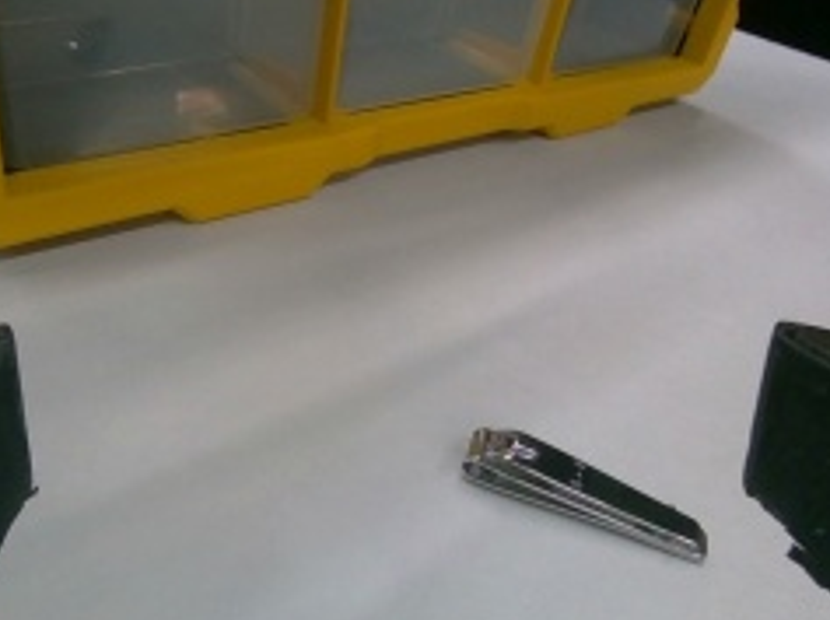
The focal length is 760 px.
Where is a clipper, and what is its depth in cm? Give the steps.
Location: (583, 492)
Edge pixels: (471, 449), (705, 532)
Span in the image = √((705 - 471)² + (532 - 449)²) = 248 px
True span ≈ 5.8 cm
Depth = focal length × true span / span in the image = 760 × 5.8 / 248 = 17.8 cm
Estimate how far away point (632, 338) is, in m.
0.24
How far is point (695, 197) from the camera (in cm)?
33.1
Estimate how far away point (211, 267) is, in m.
0.25
